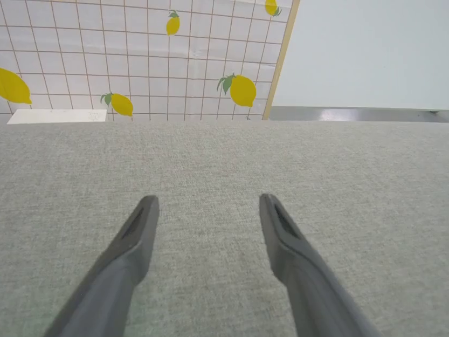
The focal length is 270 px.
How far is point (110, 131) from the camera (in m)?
0.23
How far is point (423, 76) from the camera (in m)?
1.07
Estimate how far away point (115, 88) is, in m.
0.69
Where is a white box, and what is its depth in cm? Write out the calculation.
Position in the image: (57, 115)
Edges: (11, 116), (106, 114)
Span in the image = sqrt((106 - 11)^2 + (116 - 114)^2) = 95 px
Real span: about 22.9 cm
Distance = focal length * real span / span in the image = 270 * 22.9 / 95 = 65.1 cm
